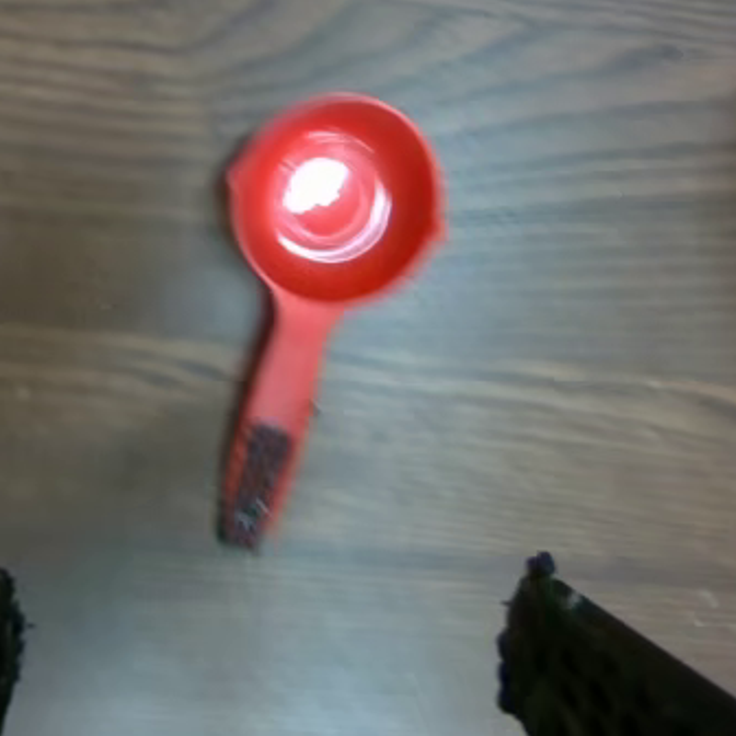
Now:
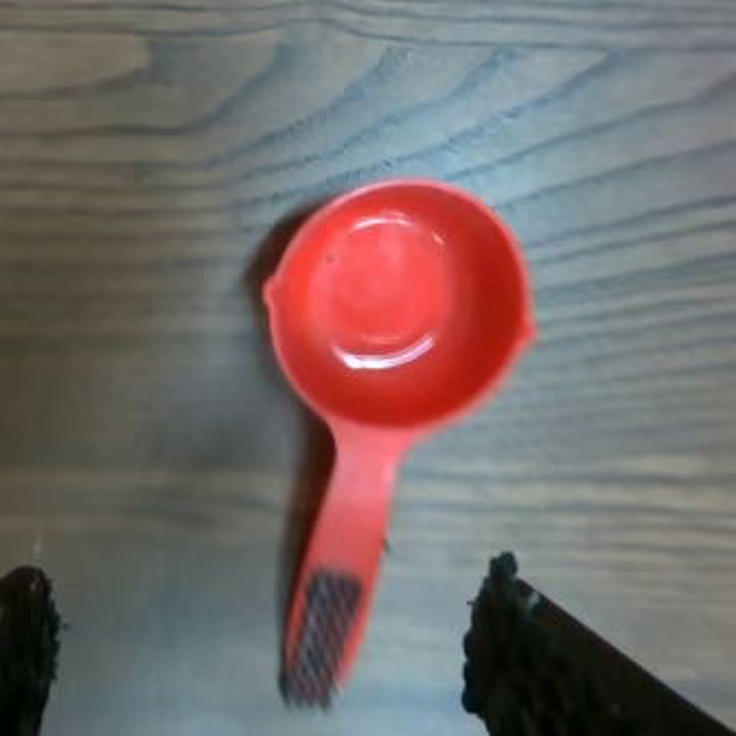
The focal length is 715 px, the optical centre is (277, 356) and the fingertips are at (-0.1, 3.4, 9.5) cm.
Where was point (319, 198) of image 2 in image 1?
[282, 112]
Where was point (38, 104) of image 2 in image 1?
[57, 15]
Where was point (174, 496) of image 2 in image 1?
[139, 356]
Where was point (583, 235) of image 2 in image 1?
[496, 170]
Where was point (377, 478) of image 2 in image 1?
[310, 344]
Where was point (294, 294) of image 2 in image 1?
[254, 185]
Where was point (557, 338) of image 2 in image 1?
[469, 253]
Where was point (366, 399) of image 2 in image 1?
[306, 279]
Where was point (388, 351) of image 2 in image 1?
[327, 243]
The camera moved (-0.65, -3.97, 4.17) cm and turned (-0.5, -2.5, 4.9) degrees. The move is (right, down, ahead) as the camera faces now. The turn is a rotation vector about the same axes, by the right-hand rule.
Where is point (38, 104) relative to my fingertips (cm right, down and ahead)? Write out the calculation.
Same point in image 1: (57, 15)
Lens distortion: small
Corrected for the turn = (57, 15) rotated by (0.5, 2.5, -4.9) degrees = (62, 30)
Parallax in y = 30 - 104 = -74 px
Pixels from centre = 30 - 356 = -326 px
Depth = (focal length · move down - pixels from centre · move ahead) / parallax = (715 · (-3.97) - (-326) · 4.17) / (-74) = (-2838.55 - (-1359.42)) / (-74) = -1479.13 / (-74) = 20.0 cm
Right of the camera = (x - centre x) · depth / focal length = (38 - 277) · 20.0 / 715 = -6.7 cm
Down from the camera = (y - centre y) · depth / focal length = (104 - 356) · 20.0 / 715 = -7.0 cm
Offset = (right, down, depth) - fingertips = (-6.7, -7.0, 20.0) - (-0.1, 3.4, 9.5) = (-6.6, -10.4, 10.5) cm
Would the fingertips close on that exact spot? no
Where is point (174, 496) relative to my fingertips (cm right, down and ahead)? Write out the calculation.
Same point in image 1: (139, 356)
Lens distortion: small
Corrected for the turn = (139, 356) rotated by (0.5, 2.5, -4.9) degrees = (171, 360)
Parallax in y = 360 - 496 = -136 px
Pixels from centre = 360 - 356 = 4 px
Depth = (focal length · move down - pixels from centre · move ahead) / parallax = (715 · (-3.97) - 4 · 4.17) / (-136) = (-2838.55 - 16.68) / (-136) = -2855.23 / (-136) = 21.0 cm
Right of the camera = (x - centre x) · depth / focal length = (174 - 277) · 21.0 / 715 = -3.0 cm
Down from the camera = (y - centre y) · depth / focal length = (496 - 356) · 21.0 / 715 = 4.1 cm
Offset = (right, down, depth) - fingertips = (-3.0, 4.1, 21.0) - (-0.1, 3.4, 9.5) = (-2.9, 0.7, 11.5) cm
Would the fingertips close on that exact spot? no
